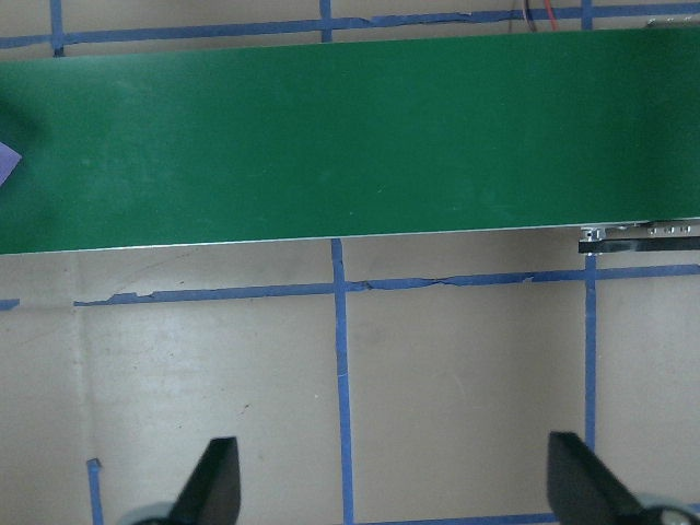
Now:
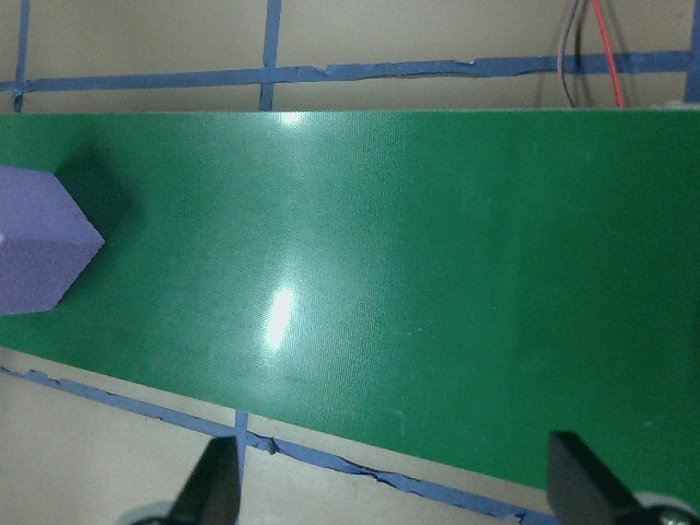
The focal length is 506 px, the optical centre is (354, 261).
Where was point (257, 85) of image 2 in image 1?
[318, 31]
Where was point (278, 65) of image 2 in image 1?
[333, 16]
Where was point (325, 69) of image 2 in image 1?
[370, 19]
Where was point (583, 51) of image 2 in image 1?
[531, 7]
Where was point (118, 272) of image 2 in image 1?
[278, 163]
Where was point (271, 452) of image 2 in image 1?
[367, 290]
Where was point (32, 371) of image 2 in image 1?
[116, 295]
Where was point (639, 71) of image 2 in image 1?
[558, 18]
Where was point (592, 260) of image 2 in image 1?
[580, 106]
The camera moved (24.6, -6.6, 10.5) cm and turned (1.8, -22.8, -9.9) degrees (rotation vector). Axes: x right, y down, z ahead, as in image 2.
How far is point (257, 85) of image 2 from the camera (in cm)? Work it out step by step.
In image 1: (318, 31)
Lens distortion: small
With the camera's turn undone = (318, 31) rotated by (-1.8, 22.8, 9.9) degrees = (566, 50)
Parallax in x = 566 - 257 = 309 px
Pixels from centre = 566 - 354 = 212 px
Depth = (focal length * move right - pixels from centre * move ahead) / parallax = (506 * 24.6 - 212 * 10.5) / 309 = (12447.6 - 2226) / 309 = 10221.6 / 309 = 33.1 cm
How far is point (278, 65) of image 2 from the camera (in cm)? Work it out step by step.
In image 1: (333, 16)
Lens distortion: small
With the camera's turn undone = (333, 16) rotated by (-1.8, 22.8, 9.9) degrees = (586, 34)
Parallax in x = 586 - 278 = 308 px
Pixels from centre = 586 - 354 = 232 px
Depth = (focal length * move right - pixels from centre * move ahead) / parallax = (506 * 24.6 - 232 * 10.5) / 308 = (12447.6 - 2436) / 308 = 10011.6 / 308 = 32.5 cm
